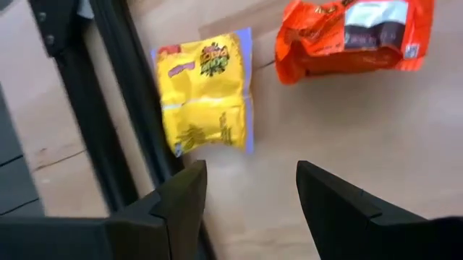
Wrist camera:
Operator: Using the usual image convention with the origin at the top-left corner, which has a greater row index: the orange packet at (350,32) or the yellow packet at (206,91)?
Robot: The yellow packet
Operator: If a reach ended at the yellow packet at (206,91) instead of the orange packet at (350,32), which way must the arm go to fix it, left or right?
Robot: Right
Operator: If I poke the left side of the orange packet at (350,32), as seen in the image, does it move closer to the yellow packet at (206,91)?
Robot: No
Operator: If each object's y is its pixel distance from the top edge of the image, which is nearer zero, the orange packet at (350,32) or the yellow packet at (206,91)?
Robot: The orange packet
